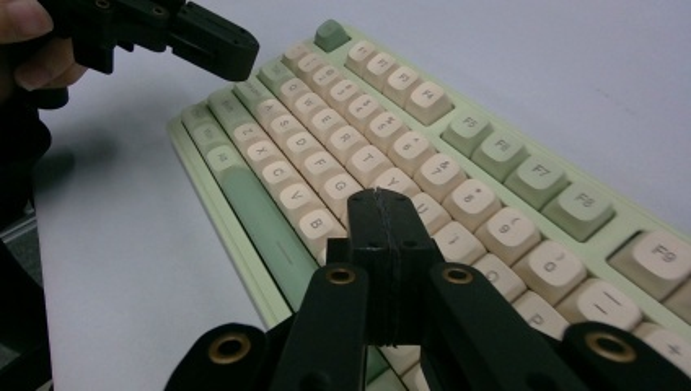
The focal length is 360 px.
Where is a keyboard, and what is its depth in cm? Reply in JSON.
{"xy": [339, 124], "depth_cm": 18.5}
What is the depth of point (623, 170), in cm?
17.9
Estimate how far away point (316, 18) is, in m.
0.322
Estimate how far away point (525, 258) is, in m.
0.126
